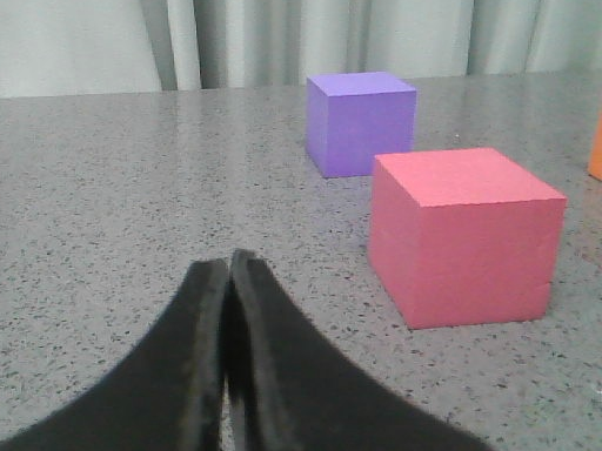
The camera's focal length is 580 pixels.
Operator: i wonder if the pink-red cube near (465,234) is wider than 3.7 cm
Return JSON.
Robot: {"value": true}
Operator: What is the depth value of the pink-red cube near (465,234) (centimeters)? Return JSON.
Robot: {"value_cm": 23.3}
